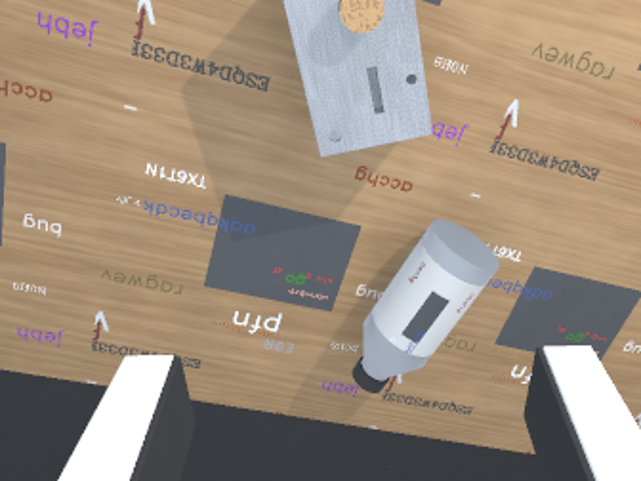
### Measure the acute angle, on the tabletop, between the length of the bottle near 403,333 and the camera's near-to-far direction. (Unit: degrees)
29 deg

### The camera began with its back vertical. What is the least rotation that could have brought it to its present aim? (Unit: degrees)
59 deg

